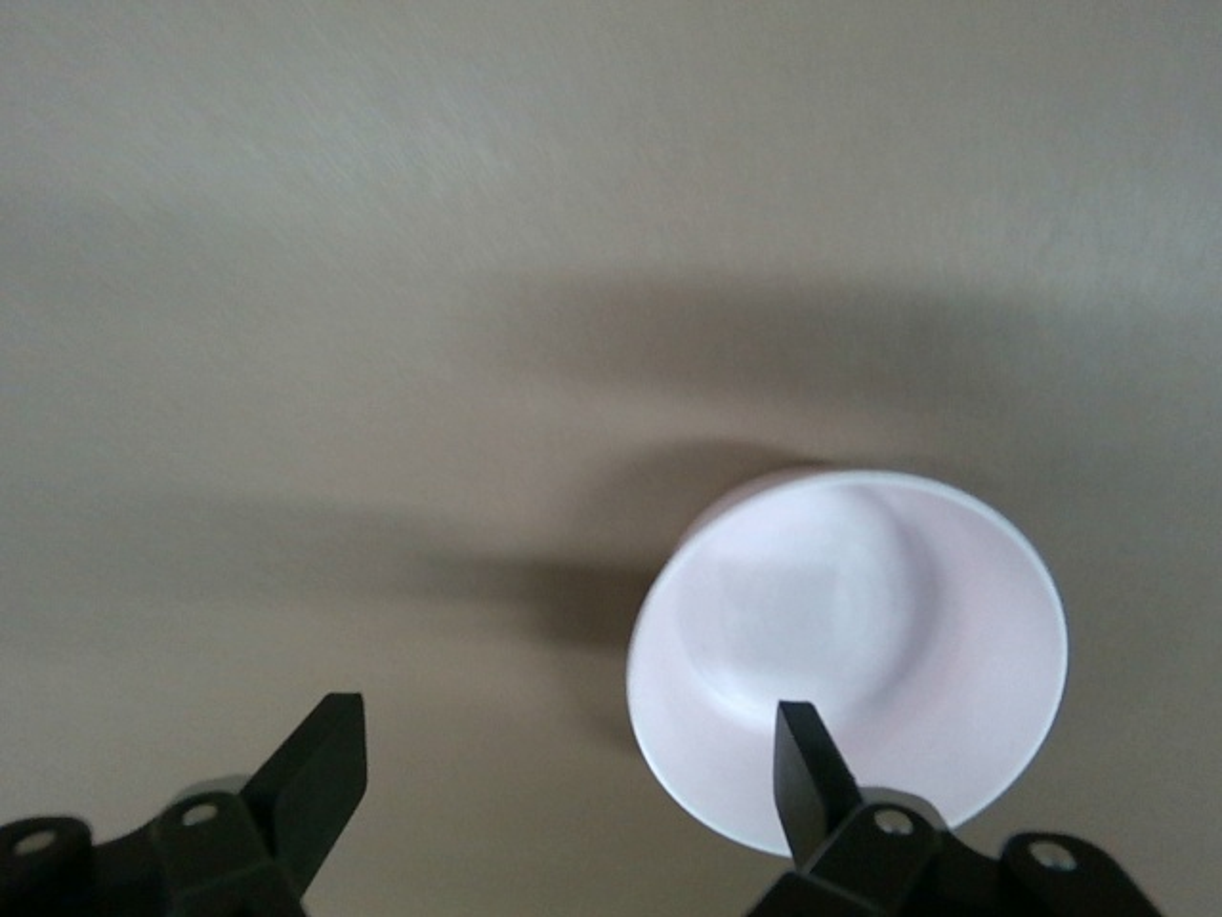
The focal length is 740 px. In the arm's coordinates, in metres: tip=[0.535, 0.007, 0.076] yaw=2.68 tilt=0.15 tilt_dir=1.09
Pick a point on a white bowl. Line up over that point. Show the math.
White bowl: pixel (875, 597)
Going straight down, the gripper lands at: (586, 594)
Offset right in the picture ~ 0.096 m
Offset up in the picture ~ -0.002 m
Picture right, in the arm's axes = (cos(yaw), sin(yaw)) = (cos(2.68), sin(2.68)) = (-0.895, 0.445)
Picture up, in the arm's axes = (-sin(yaw), cos(yaw)) = (-0.445, -0.895)
Move = offset right * picture right + offset up * picture up = 0.096 * (-0.895, 0.445) + (-0.002) * (-0.445, -0.895) = (-0.085, 0.045) m
Goal = tip + move = (0.535, 0.007) + (-0.085, 0.045) = (0.450, 0.052) m
Distance to move = sqrt((-0.085)**2 + 0.045**2) = 0.096 m
Lined up before the move (within 0.02 m)? 0.096 >= 0.02, so no
